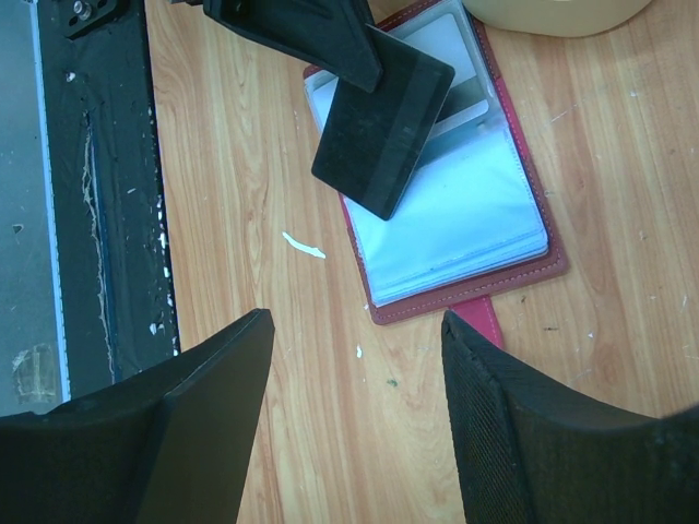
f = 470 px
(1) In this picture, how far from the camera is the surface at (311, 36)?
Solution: Roughly 8.5 inches.
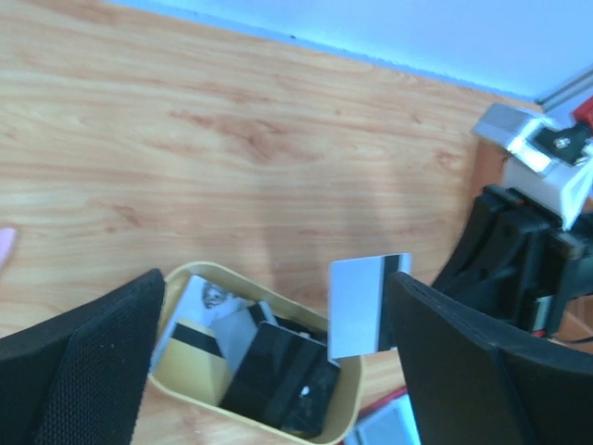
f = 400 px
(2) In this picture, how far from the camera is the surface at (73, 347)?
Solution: Roughly 3.2 inches.
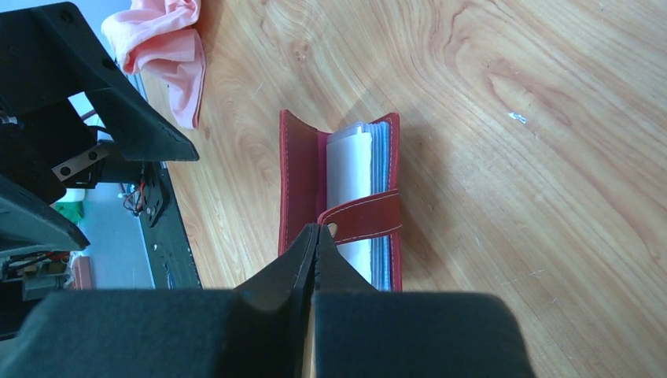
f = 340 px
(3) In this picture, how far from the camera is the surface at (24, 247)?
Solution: Roughly 6.3 inches.
